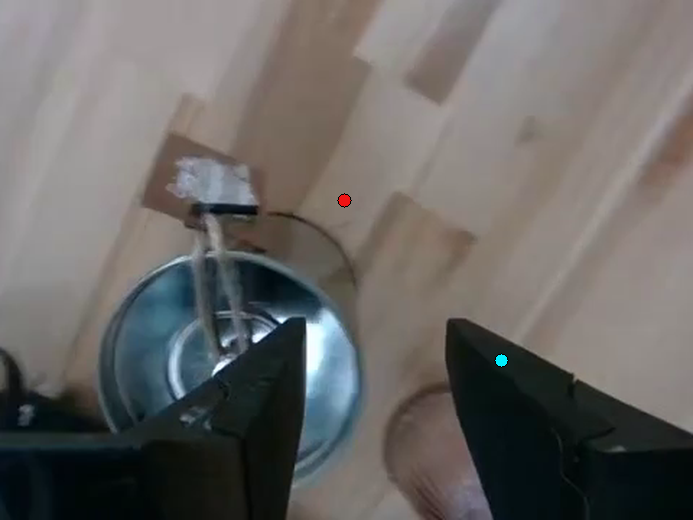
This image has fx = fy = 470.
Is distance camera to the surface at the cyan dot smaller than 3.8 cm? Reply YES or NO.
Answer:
NO.
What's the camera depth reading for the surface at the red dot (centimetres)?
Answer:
About 21.0 cm.
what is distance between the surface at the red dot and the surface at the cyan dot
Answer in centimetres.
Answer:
About 14.0 cm.
